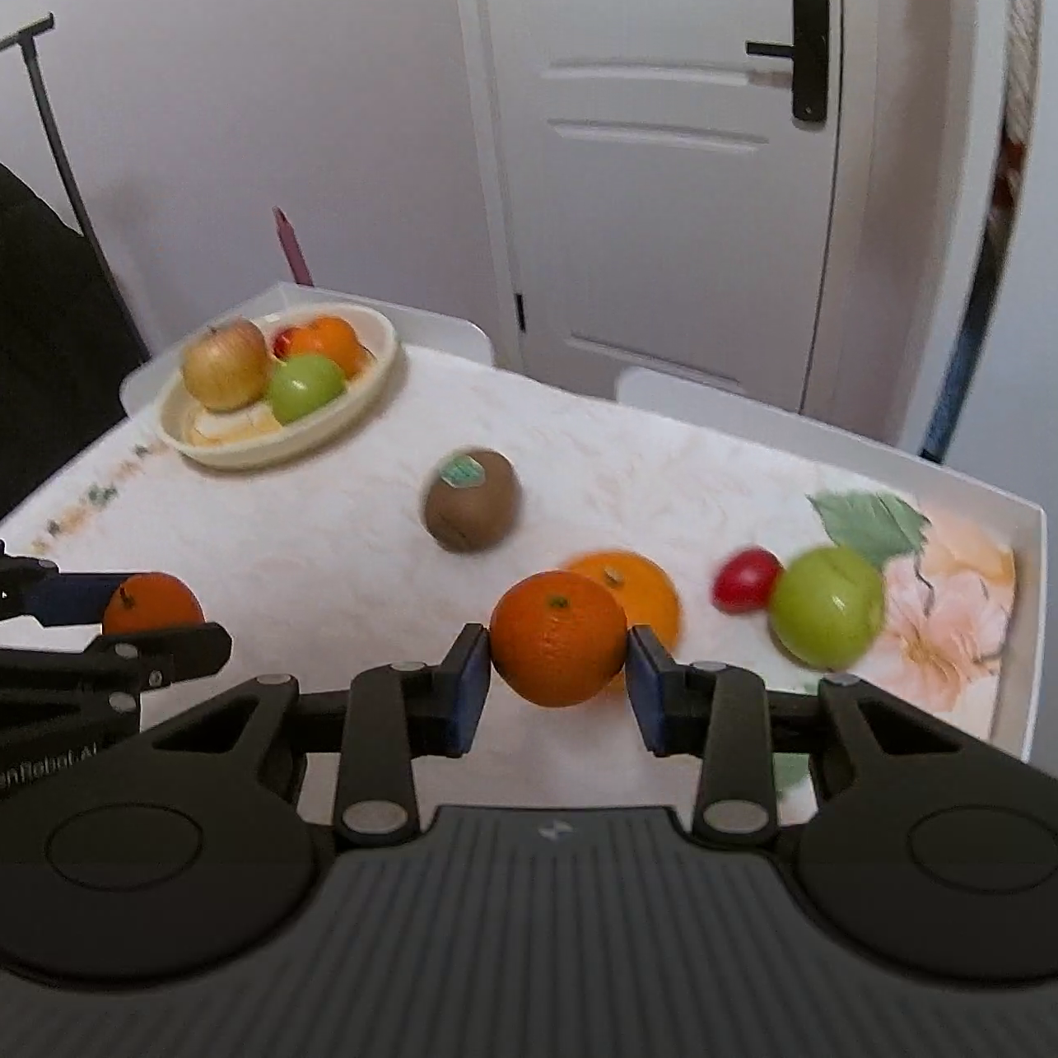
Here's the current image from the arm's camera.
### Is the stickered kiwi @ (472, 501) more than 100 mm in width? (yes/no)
No.

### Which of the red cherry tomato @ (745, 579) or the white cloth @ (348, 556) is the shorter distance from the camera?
Comparing how far the red cherry tomato @ (745, 579) and the white cloth @ (348, 556) are from the camera, the nearer is the red cherry tomato.

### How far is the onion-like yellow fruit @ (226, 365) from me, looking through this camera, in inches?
The onion-like yellow fruit @ (226, 365) sits 15.8 in from the camera.

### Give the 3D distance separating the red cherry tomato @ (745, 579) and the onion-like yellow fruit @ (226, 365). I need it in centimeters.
The distance of the red cherry tomato @ (745, 579) from the onion-like yellow fruit @ (226, 365) is about 37.8 cm.

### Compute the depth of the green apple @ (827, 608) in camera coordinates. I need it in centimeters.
Looking through the camera, the green apple @ (827, 608) is about 23.2 cm away.

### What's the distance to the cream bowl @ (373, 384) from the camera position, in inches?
From the lens, the cream bowl @ (373, 384) is about 15.8 in away.

